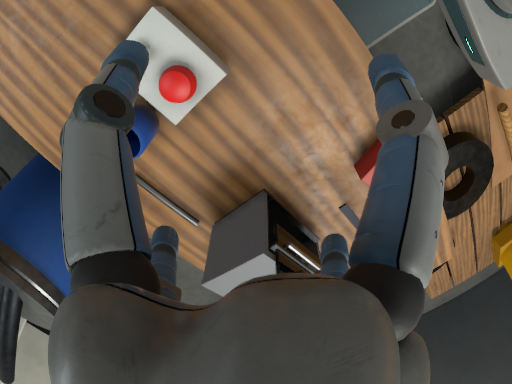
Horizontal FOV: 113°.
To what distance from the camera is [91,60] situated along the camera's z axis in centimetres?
42.0

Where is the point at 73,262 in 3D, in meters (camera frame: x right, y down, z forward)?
(-0.040, 0.016, 0.046)

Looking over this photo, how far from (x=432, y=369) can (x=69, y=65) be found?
435.6cm

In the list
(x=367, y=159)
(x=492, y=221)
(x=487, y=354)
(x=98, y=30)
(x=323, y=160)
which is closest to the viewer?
(x=98, y=30)

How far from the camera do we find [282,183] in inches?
24.19

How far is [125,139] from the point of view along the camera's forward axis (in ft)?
0.226

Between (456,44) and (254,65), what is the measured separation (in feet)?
4.399

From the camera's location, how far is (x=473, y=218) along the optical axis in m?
1.528

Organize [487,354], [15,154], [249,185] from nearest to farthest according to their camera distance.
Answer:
[249,185] → [15,154] → [487,354]

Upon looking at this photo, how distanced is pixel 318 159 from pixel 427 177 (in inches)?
20.81

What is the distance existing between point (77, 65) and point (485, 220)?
259.1 centimetres

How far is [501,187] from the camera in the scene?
1.335m

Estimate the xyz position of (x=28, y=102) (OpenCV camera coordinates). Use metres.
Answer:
(-0.587, -0.231, 0.460)

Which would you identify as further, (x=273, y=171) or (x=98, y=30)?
(x=273, y=171)

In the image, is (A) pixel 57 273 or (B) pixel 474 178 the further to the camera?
(B) pixel 474 178

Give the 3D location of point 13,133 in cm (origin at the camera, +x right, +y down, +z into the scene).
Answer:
(-182.4, -44.0, 131.5)

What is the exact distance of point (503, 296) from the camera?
2.191 m

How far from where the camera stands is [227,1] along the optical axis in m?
0.368

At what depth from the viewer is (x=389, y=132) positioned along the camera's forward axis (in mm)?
73

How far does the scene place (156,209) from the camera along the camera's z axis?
0.675 m

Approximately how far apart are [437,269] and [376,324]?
2.411 m

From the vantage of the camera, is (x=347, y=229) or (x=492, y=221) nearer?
(x=347, y=229)

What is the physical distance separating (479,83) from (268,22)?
1551 mm
